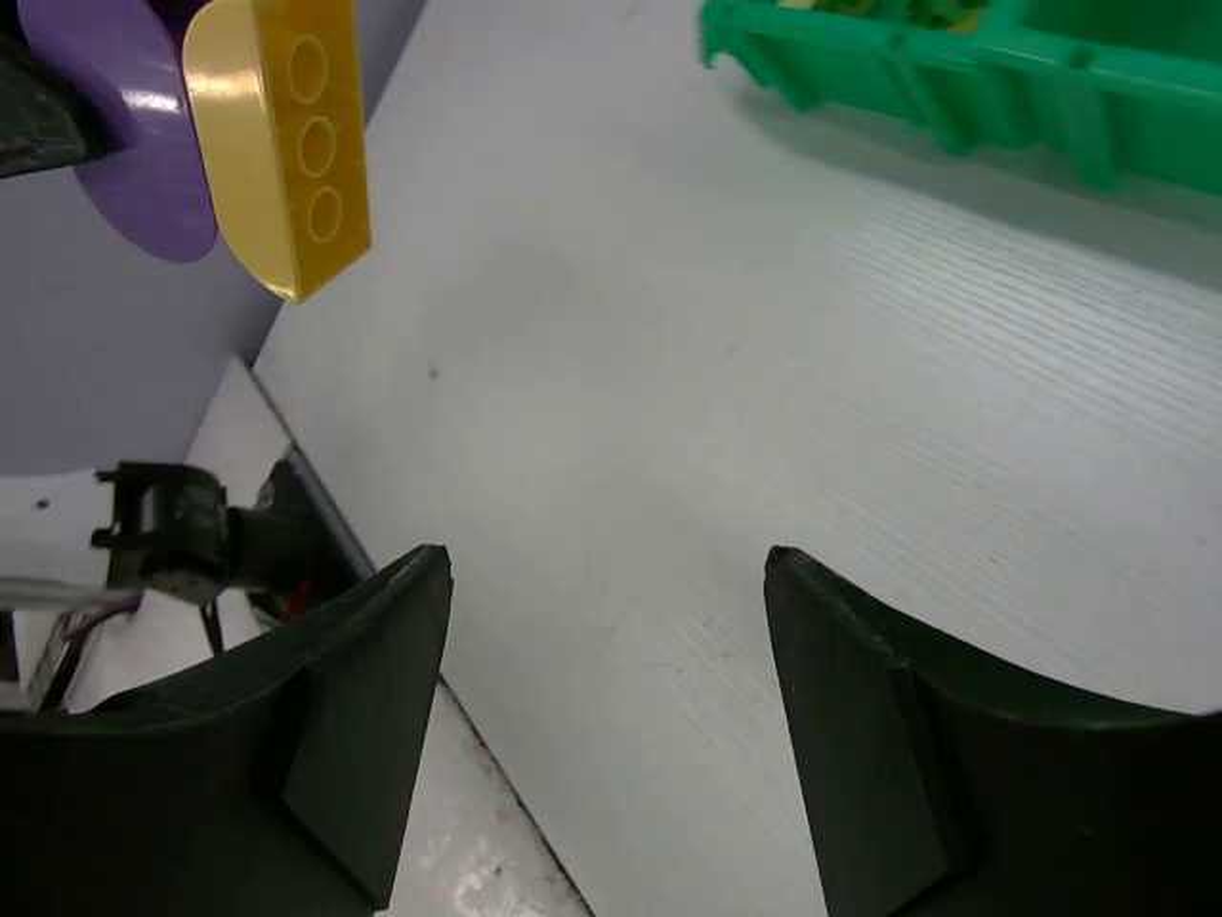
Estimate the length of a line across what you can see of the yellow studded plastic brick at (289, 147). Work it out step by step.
Real span ≈ 3.3 cm
Opposite edges: (203, 153), (363, 142)
Apparent span = √((363 − 203)² + (153 − 142)²) = 160 px
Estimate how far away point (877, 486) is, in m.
0.315
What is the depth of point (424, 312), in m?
0.571
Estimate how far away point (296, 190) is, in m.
0.155
